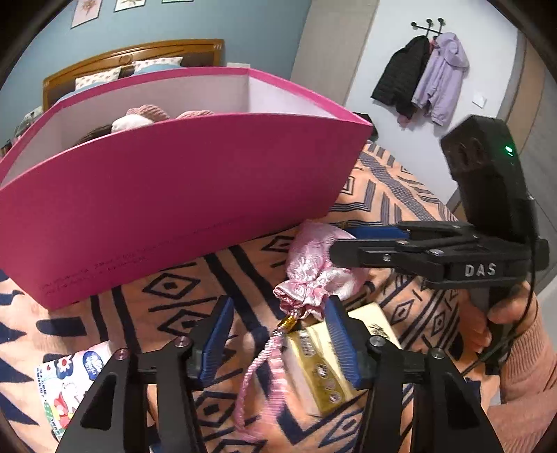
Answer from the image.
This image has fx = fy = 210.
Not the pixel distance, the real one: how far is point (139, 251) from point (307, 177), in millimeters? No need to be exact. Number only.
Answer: 127
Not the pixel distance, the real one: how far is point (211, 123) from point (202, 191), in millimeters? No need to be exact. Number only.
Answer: 40
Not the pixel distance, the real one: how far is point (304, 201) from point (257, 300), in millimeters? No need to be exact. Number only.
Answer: 89
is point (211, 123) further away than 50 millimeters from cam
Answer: Yes.
